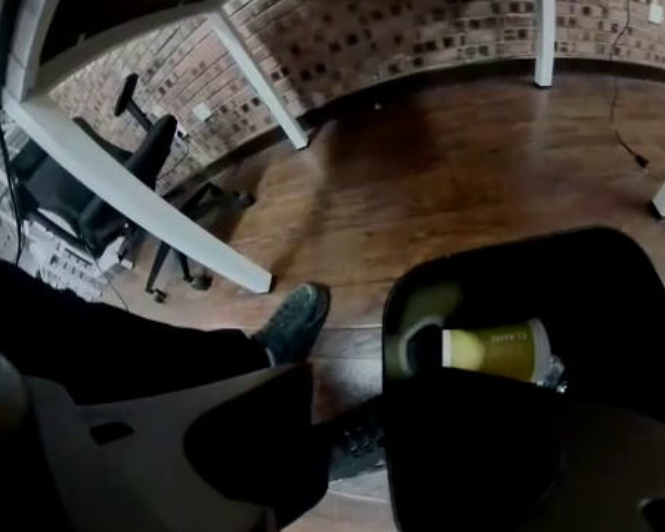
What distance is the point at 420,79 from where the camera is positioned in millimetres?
738

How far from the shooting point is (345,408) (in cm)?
39.8

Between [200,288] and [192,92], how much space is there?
3.302ft

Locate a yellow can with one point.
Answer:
(497,348)

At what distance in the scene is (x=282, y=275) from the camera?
0.641 meters

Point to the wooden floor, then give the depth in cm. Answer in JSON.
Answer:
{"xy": [482, 181], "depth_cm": 47.5}

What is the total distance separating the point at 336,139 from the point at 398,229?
0.585 metres

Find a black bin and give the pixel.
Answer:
(628, 312)

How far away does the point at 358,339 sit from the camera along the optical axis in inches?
17.91

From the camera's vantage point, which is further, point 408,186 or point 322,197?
point 322,197

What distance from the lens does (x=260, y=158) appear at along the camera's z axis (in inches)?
44.88

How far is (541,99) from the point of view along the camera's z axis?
48.1 centimetres

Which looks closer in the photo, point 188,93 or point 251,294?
point 251,294

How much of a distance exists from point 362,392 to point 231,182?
1.227m

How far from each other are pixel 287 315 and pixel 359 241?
25.6cm

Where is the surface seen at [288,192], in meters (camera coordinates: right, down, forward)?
(-0.171, -0.279, 0.833)

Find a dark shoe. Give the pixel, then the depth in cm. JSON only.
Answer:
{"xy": [290, 321], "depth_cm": 46.4}

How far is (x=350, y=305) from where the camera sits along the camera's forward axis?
498mm

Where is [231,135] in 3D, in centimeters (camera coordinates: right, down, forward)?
(-59.7, -73.7, 112.9)

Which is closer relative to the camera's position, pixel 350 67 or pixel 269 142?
pixel 350 67

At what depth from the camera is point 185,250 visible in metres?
0.448
